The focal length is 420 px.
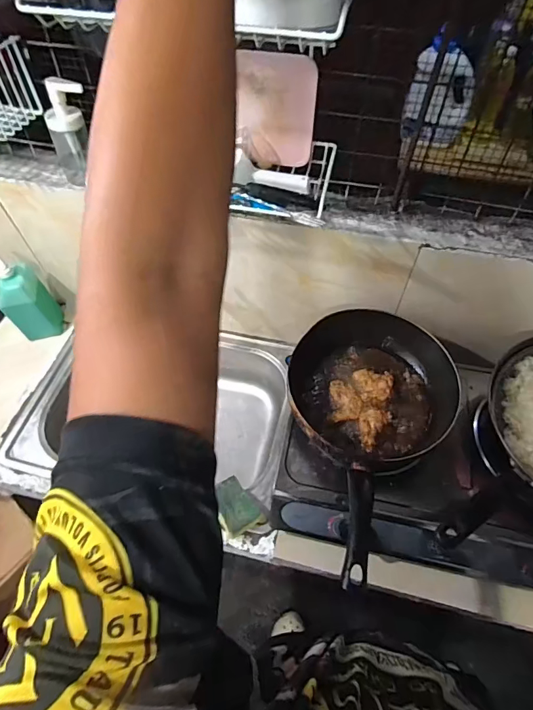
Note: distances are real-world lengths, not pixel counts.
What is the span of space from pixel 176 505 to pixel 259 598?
4.935ft

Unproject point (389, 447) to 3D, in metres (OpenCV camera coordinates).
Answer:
(0.208, 0.157, 0.703)

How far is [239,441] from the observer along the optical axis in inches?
41.50

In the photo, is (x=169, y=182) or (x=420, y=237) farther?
(x=420, y=237)

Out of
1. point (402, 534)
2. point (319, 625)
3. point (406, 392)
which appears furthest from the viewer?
point (319, 625)

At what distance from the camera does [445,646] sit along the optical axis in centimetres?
137.8

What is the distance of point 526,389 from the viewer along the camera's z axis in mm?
718

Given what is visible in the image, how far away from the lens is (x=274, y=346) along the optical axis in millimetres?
1023

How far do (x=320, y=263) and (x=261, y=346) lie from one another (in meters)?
0.30

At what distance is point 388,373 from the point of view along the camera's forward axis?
0.76 meters

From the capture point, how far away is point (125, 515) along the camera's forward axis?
16.1cm

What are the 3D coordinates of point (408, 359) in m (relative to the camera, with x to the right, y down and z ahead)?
(0.266, 0.009, 0.776)

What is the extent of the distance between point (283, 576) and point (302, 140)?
1.39 metres

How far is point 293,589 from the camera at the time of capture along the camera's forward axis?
146.4cm

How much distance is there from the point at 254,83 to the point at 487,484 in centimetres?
74.1

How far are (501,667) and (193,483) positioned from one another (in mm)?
1678

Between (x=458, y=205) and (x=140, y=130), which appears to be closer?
(x=140, y=130)

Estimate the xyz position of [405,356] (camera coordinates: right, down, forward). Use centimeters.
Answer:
(26.2, 0.3, 77.9)

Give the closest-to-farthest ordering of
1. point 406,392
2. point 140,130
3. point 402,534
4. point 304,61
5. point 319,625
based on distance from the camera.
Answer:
point 140,130 < point 304,61 < point 402,534 < point 406,392 < point 319,625

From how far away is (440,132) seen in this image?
0.62 meters

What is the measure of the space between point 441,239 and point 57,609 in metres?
0.71

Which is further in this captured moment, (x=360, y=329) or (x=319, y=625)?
(x=319, y=625)

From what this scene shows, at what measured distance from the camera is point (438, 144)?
63.6 centimetres
